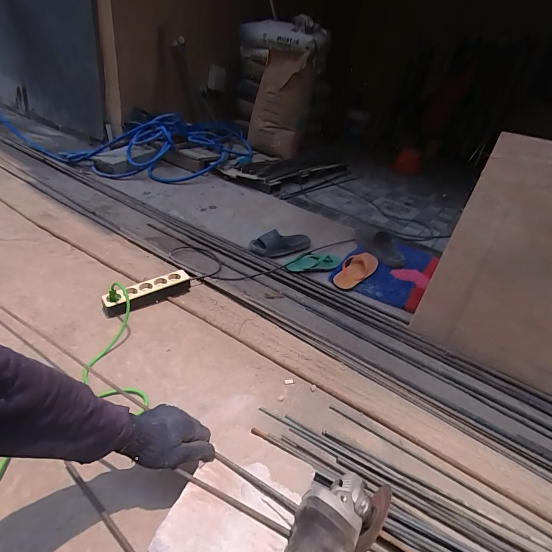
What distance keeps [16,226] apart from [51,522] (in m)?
1.252

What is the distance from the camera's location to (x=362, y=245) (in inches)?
55.24

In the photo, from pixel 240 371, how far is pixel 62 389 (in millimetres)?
451

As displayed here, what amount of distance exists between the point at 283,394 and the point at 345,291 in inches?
20.39

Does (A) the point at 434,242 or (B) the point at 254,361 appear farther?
(A) the point at 434,242

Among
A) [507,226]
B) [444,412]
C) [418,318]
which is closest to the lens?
[444,412]

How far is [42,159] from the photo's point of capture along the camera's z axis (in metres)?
2.147

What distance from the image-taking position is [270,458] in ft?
1.686

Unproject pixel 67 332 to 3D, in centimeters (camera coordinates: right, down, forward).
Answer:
(-55.0, 14.9, 83.5)

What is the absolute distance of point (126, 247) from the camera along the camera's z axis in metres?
1.234

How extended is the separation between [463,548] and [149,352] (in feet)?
2.417

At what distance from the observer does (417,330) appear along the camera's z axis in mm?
1018

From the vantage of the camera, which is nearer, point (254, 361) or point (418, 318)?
point (254, 361)

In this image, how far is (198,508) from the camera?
445 millimetres

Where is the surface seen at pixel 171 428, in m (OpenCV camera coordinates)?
(-0.162, 0.236, 0.487)

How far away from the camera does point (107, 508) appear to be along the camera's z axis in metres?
0.515

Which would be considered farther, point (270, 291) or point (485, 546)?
point (270, 291)

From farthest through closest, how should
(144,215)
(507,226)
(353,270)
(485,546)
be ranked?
1. (144,215)
2. (353,270)
3. (507,226)
4. (485,546)

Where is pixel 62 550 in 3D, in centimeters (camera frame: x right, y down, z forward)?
(-31.3, 40.4, 46.4)

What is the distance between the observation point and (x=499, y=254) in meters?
0.907

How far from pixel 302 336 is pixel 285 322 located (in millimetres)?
73

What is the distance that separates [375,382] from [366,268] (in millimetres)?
528

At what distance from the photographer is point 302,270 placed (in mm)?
1214
